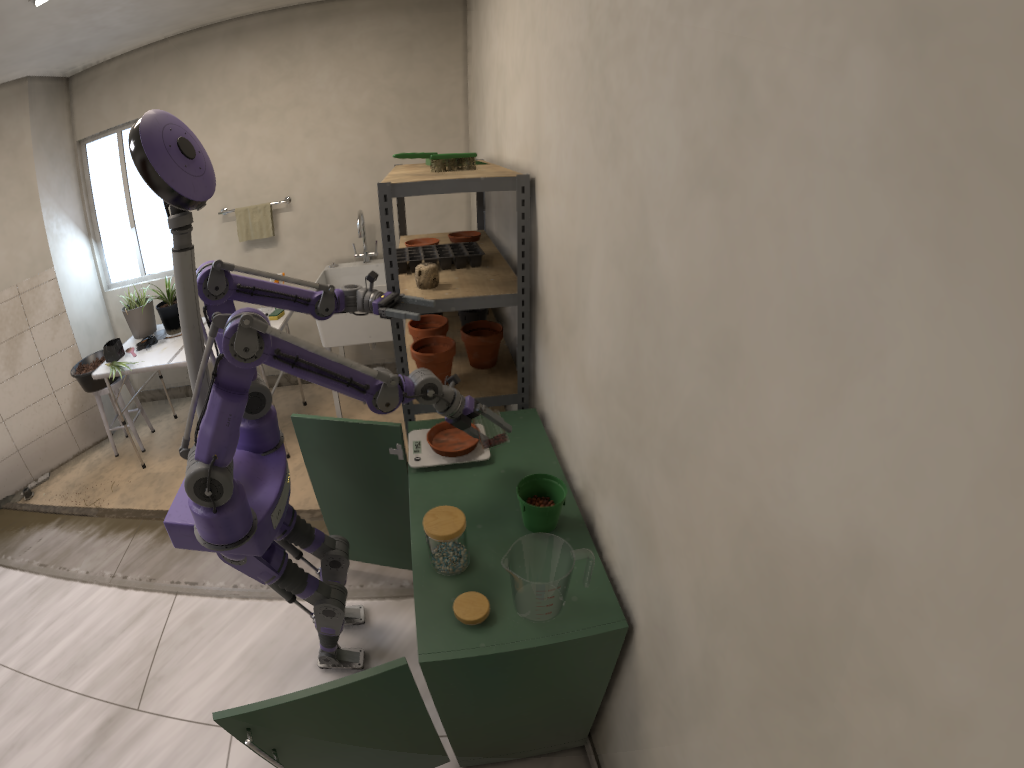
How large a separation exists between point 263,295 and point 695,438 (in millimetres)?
1045

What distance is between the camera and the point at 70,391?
227.2 cm

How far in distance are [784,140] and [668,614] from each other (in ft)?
2.206

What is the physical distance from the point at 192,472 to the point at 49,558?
7.126 ft

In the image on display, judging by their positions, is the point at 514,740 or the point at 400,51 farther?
the point at 400,51

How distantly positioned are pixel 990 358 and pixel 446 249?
67.50 inches

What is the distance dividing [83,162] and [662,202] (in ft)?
12.452

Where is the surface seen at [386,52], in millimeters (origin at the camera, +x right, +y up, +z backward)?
(-752, 1987, -2306)

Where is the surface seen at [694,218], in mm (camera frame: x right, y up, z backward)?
(217, 197, -515)

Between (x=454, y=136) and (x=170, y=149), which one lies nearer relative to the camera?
(x=170, y=149)

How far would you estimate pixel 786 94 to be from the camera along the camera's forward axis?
0.318 meters

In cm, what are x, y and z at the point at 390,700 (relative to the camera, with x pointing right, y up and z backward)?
(-24.3, -63.2, -78.4)

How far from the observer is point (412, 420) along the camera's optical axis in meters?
1.550

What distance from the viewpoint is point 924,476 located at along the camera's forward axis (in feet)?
0.788

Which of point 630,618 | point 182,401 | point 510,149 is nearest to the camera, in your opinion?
point 630,618

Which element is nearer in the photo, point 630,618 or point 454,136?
point 630,618

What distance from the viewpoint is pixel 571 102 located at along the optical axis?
0.859 m

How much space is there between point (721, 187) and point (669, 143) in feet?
0.432

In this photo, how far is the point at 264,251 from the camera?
9.029ft

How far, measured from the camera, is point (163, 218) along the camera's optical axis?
2514 mm

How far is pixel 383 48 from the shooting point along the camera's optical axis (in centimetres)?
228.9

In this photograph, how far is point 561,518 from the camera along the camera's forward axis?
1077mm

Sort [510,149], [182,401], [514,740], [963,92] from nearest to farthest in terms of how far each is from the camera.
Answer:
1. [963,92]
2. [514,740]
3. [510,149]
4. [182,401]
